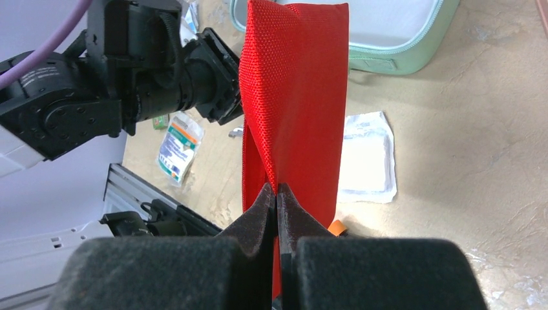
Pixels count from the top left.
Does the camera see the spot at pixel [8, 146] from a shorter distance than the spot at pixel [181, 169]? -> Yes.
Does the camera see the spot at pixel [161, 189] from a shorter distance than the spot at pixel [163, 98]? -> No.
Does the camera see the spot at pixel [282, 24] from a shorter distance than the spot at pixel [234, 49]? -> Yes.
